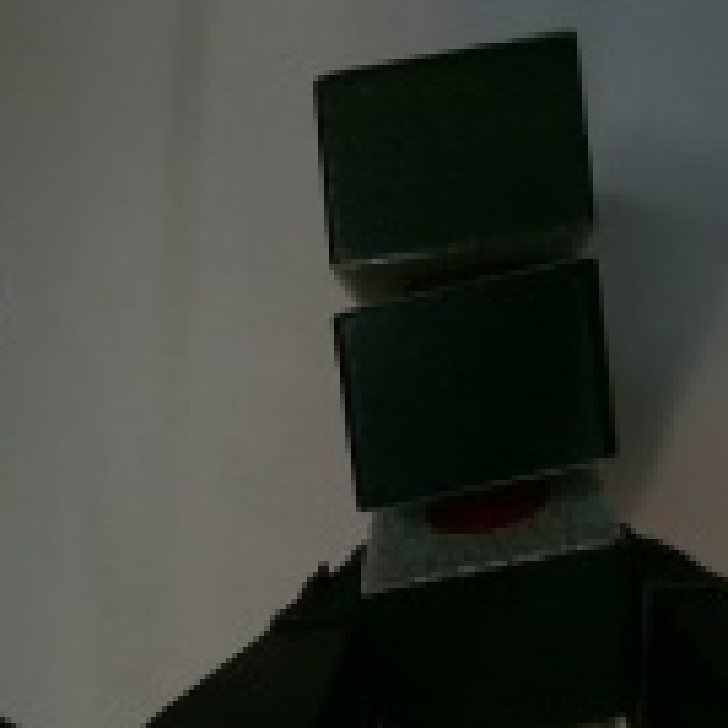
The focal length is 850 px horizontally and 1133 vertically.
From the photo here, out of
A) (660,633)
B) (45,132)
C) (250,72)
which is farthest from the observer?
(45,132)

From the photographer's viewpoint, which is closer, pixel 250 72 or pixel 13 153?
pixel 250 72

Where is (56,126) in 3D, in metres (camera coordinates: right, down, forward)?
(-0.082, -0.047, 0.244)

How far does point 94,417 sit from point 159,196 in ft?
0.183

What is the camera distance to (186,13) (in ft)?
0.720

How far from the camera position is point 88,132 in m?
0.239

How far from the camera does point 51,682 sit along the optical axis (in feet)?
0.921

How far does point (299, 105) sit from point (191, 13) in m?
0.034

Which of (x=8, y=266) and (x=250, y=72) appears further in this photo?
(x=8, y=266)

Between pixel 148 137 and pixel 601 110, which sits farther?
pixel 148 137

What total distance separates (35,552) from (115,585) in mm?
32

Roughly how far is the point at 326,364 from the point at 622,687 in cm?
11.9

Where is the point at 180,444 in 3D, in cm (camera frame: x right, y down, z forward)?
(-5.1, 1.7, 24.1)

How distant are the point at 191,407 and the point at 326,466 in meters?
0.042

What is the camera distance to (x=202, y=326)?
232 mm

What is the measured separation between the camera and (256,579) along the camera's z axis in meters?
0.236

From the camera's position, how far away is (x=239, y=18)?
0.213 metres

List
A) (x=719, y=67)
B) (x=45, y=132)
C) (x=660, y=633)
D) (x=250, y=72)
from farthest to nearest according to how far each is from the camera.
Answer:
(x=45, y=132) → (x=250, y=72) → (x=719, y=67) → (x=660, y=633)

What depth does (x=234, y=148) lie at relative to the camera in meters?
0.219

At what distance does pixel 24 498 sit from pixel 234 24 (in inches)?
5.25

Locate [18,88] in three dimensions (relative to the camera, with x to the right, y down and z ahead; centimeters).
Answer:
(-9.4, -5.6, 24.8)

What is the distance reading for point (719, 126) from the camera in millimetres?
165

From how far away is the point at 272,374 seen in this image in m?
0.224
